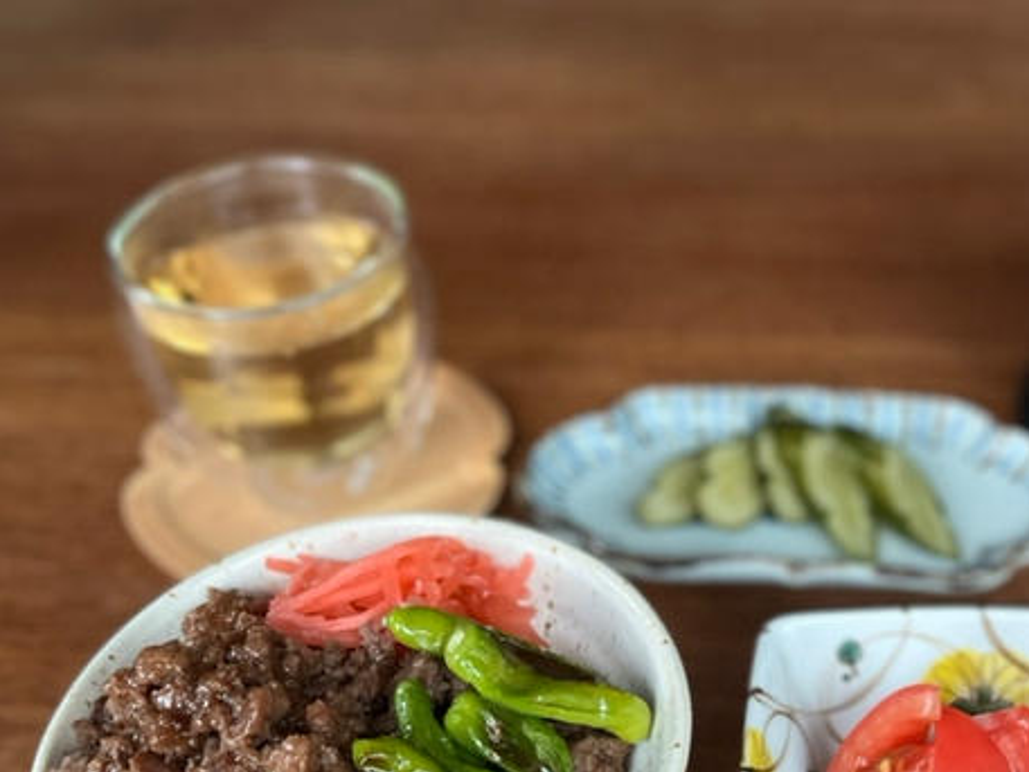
1. i need the depth for the ceramic bowl at (561, 622)
0.457 meters or so.
2. Give me the range from the camera to the wooden coaster.
Estimated at 0.542 meters.
3. From this vantage point, how far off is the oval plate at (931, 431)?
0.570 meters or so.
4. Which sits closer to the camera, the spot at (156, 485) or the spot at (455, 223), in this frame?
The spot at (156, 485), I think.
5. Give the depth of the spot at (672, 431) relative to the camera.
That's 0.576 meters.
